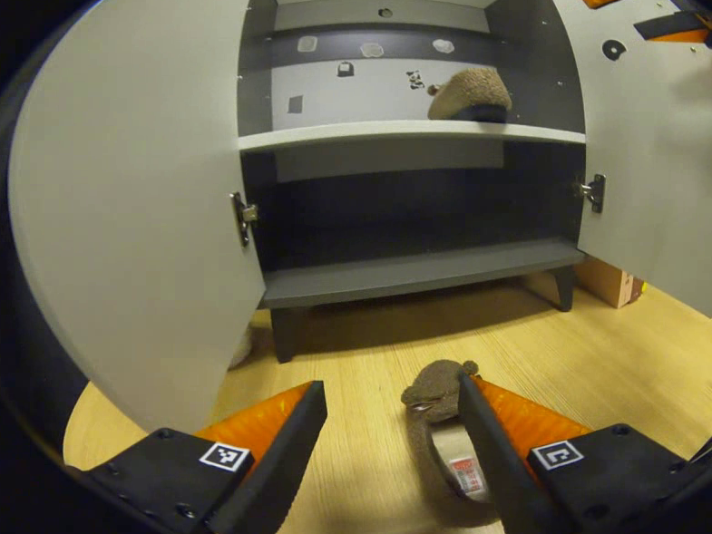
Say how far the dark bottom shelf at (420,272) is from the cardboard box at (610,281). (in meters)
I'd say 0.374 m.
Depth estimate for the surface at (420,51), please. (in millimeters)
Roughly 490 mm from the viewpoint.
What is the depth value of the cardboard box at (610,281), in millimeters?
372 mm or so.
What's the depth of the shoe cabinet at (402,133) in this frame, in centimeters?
I'd estimate 28.3 cm.
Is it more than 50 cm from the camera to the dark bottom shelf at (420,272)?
No.
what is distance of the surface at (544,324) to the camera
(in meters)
Looks like 0.390 m.
